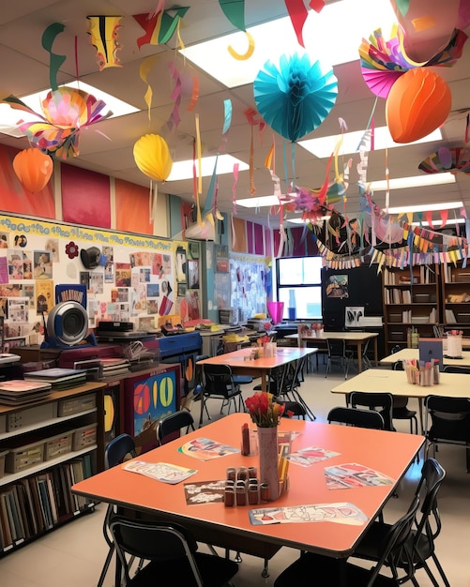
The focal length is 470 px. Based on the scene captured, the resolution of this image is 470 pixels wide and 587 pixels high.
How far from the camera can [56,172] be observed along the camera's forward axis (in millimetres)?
5328

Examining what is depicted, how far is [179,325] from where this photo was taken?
6.97m

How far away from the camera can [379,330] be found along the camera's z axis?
1005cm

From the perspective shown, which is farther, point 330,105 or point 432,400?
point 432,400

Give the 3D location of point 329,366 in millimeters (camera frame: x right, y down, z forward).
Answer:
(1853, 1422, 9172)

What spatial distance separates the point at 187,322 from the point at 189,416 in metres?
4.47

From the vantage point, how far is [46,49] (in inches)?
107

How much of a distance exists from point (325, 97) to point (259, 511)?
2.18 meters

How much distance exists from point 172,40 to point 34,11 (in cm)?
81

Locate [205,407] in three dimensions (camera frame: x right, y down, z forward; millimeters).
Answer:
(-388, 1520, 6254)

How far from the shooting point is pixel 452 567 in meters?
2.62

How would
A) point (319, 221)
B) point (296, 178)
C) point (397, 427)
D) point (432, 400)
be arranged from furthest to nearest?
point (319, 221)
point (296, 178)
point (397, 427)
point (432, 400)

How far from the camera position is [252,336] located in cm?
836

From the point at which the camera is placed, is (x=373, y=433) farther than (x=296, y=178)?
No

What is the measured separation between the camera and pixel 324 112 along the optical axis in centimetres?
271

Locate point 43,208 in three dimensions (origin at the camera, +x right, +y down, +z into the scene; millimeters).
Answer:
(-2085, -925, 5109)

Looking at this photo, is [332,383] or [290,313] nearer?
[332,383]

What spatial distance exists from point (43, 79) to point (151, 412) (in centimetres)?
283

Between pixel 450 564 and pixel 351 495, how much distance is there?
130 cm

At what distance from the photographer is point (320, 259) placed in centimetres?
1120

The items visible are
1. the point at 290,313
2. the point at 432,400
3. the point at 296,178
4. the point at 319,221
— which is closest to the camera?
the point at 432,400

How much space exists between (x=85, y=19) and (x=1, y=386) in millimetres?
2337

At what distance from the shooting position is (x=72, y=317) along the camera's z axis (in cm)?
403
